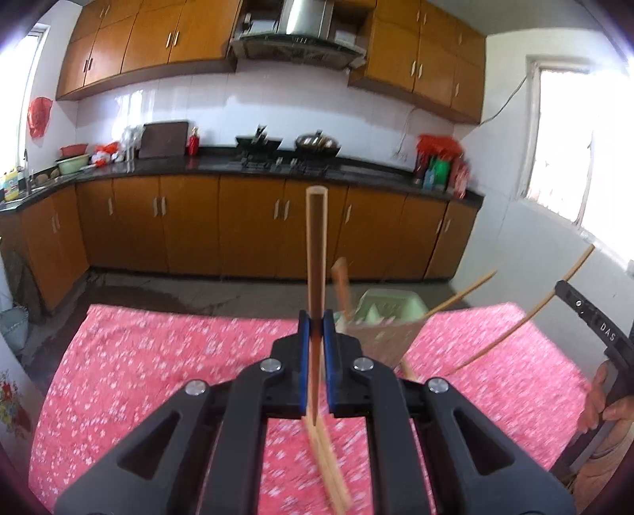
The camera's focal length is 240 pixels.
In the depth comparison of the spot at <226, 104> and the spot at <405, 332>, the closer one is the spot at <405, 332>.
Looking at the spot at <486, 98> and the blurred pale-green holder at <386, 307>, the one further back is the spot at <486, 98>.
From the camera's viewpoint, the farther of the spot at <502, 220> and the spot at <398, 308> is the spot at <502, 220>.
